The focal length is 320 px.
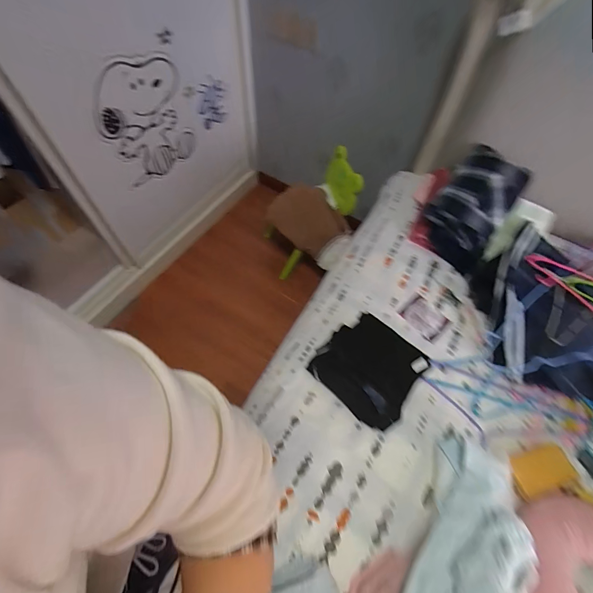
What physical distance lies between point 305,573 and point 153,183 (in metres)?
1.30

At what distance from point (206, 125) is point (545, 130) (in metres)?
1.18

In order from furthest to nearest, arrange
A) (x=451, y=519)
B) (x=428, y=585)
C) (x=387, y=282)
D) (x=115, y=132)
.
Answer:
(x=115, y=132) > (x=387, y=282) > (x=451, y=519) > (x=428, y=585)

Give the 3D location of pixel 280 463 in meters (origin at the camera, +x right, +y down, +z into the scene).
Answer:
(-0.031, 0.330, 0.637)

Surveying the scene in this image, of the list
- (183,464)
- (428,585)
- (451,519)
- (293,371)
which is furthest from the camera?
(293,371)

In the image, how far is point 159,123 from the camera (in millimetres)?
1150

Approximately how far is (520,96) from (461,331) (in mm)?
611

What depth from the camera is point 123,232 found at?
1.25 metres

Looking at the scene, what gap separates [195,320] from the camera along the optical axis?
1.44 meters

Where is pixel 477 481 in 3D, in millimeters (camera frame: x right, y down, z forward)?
(331, 339, 592)

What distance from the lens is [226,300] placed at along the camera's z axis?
147.1 centimetres

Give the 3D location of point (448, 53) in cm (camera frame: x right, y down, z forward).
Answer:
(44.8, -71.2, 94.8)

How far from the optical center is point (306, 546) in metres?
0.57

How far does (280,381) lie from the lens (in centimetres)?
74.3

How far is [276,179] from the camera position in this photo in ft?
5.83

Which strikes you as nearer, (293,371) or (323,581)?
(323,581)

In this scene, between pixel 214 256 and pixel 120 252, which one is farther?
pixel 214 256

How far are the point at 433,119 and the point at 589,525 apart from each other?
111.1 centimetres

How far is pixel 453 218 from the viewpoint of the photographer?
32.16 inches

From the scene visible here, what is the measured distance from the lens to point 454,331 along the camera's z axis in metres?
0.82

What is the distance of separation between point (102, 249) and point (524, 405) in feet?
5.58

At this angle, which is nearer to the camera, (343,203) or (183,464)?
(183,464)

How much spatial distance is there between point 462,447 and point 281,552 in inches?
15.37
